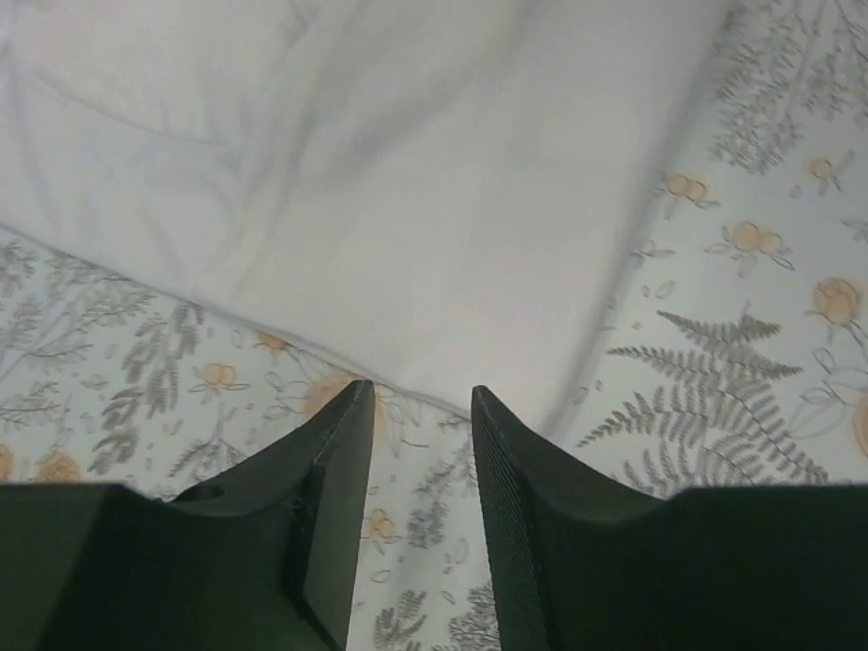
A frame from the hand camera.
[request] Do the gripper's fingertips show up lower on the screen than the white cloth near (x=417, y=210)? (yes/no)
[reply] Yes.
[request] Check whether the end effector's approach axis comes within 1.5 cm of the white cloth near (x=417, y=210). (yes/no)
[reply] No
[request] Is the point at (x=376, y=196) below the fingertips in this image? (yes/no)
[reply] No.
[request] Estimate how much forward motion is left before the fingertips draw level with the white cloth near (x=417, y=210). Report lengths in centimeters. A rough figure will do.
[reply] Looks like 13 cm.
